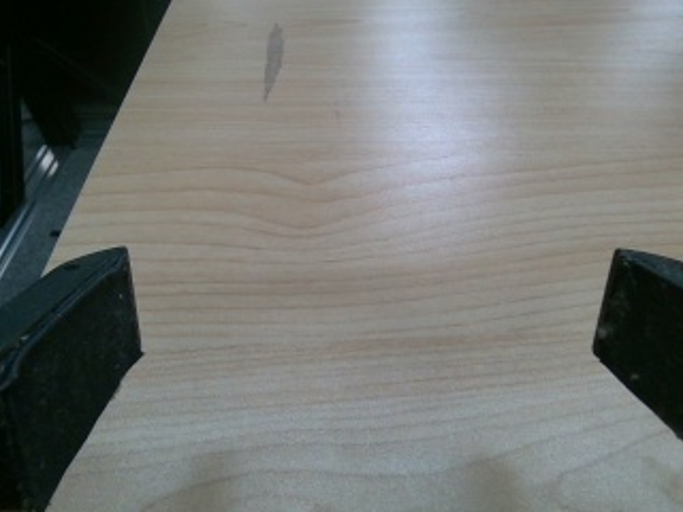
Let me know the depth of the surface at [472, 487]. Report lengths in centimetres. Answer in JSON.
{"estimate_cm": 12.0}
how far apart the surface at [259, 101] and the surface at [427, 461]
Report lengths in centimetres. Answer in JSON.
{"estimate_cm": 19.7}
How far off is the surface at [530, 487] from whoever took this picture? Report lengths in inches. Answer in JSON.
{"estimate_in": 4.7}
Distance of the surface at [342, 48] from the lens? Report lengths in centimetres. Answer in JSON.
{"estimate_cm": 29.1}
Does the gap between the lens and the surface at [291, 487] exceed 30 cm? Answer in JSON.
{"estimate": false}
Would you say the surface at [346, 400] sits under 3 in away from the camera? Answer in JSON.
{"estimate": false}
